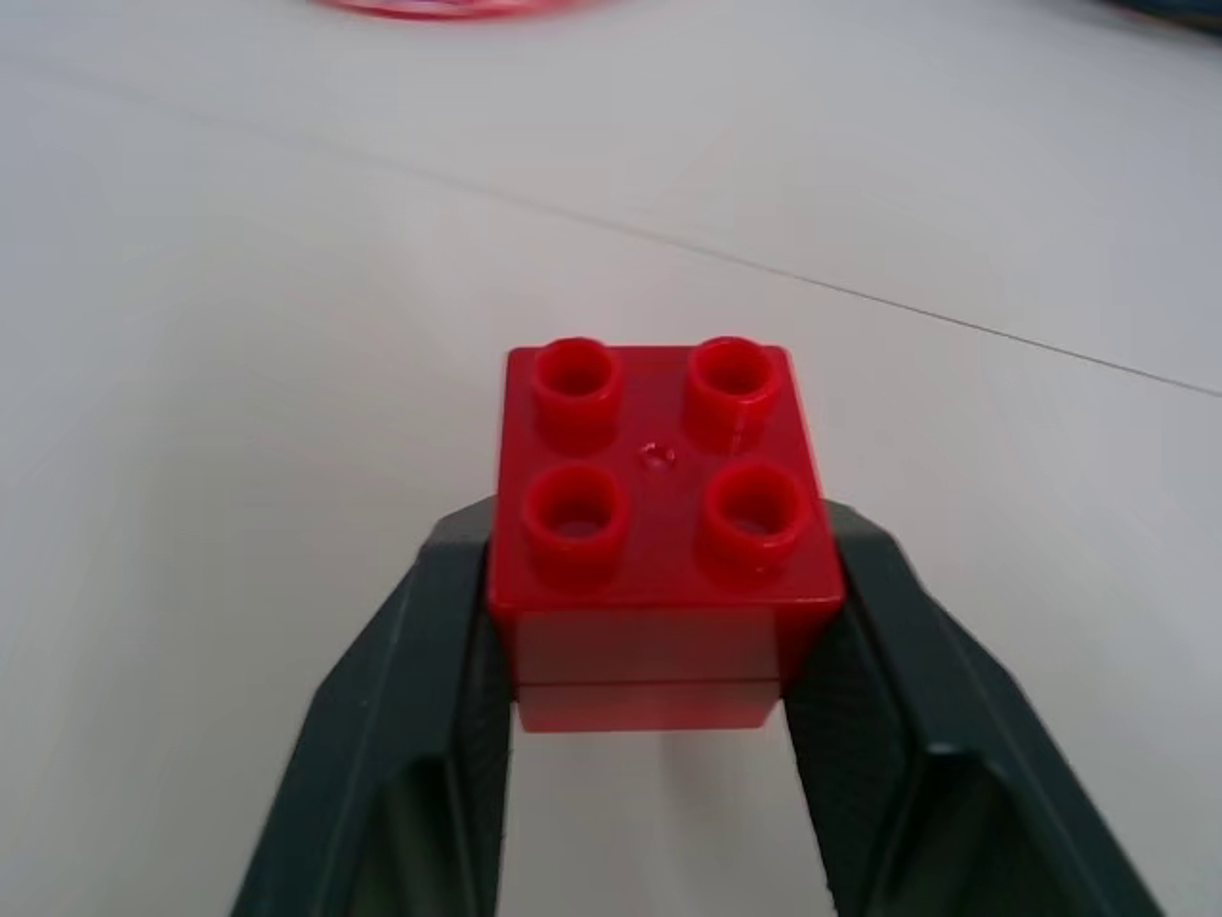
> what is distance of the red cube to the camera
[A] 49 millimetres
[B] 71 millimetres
B
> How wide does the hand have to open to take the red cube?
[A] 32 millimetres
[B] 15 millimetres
A
